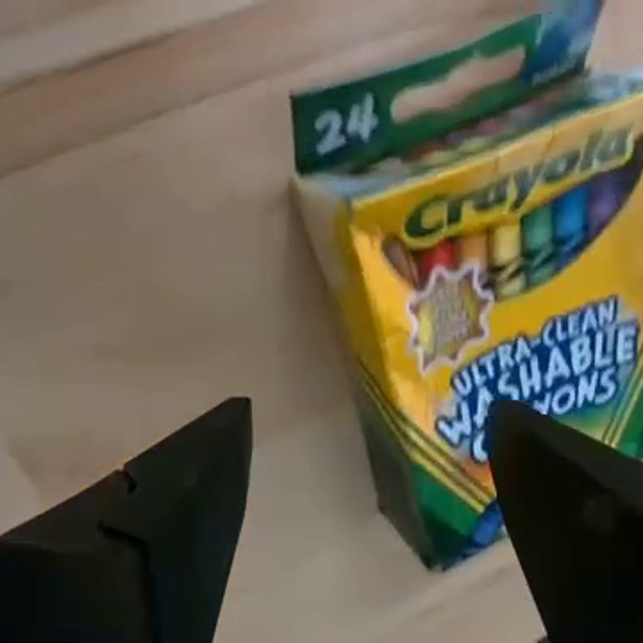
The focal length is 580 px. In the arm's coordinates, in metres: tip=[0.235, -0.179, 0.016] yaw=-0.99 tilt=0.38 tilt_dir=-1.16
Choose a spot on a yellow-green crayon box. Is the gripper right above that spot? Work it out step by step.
Yellow-green crayon box: pixel (488, 206)
Going straight down, the gripper lands at: (300, 332)
Gap right in the picture ~ 0.034 m
Gap up in the picture ~ 0.035 m
Picture right, in the arm's axes = (cos(yaw), sin(yaw)) = (cos(-0.99), sin(-0.99)) = (0.549, -0.836)
Picture up, in the arm's axes = (-sin(yaw), cos(yaw)) = (0.836, 0.549)
Move = gap right * picture right + gap up * picture up = 0.034 * (0.549, -0.836) + 0.035 * (0.836, 0.549) = (0.048, -0.009) m
New position = tip + move = (0.235, -0.179) + (0.048, -0.009) = (0.283, -0.188) m
Distance to move = sqrt(0.048**2 + (-0.009)**2) = 0.049 m
Lined up (within 0.02 m)? 0.049 >= 0.02, so no
